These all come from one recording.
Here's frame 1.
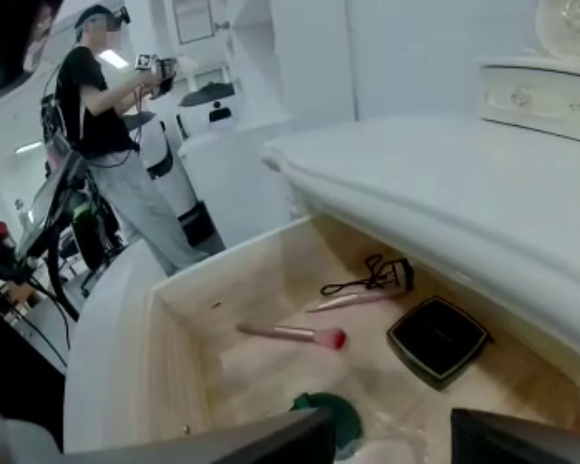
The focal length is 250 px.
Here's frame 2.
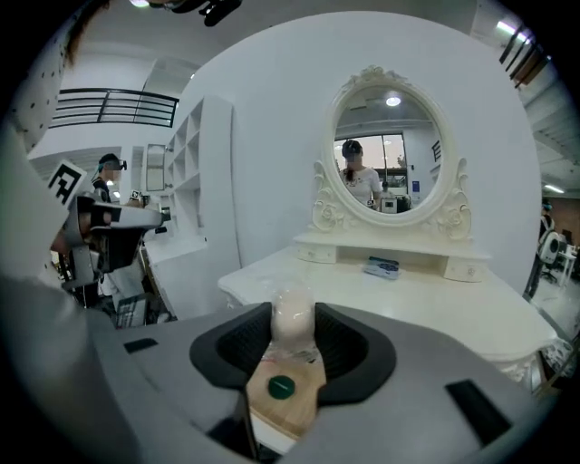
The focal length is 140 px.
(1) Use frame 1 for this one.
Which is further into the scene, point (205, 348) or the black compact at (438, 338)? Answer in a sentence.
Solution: Point (205, 348) is the farther one.
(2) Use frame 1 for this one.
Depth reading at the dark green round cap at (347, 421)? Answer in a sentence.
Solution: It's roughly 14.0 cm from the lens.
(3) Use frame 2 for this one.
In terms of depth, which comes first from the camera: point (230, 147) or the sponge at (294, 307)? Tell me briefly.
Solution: Closer: the sponge at (294, 307)
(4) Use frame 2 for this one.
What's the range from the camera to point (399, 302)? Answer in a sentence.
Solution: Point (399, 302) sits about 25.6 cm away.
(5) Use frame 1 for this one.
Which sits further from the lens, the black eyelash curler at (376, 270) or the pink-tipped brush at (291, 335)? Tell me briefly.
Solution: The black eyelash curler, by depth.
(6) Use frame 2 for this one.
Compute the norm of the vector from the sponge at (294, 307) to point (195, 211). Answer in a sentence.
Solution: They're about 166.2 cm apart.
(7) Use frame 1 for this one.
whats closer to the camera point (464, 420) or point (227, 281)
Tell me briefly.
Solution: Point (464, 420), I think.
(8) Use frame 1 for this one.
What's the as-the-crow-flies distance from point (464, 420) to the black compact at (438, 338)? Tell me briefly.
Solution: Roughly 10.9 cm in a straight line.
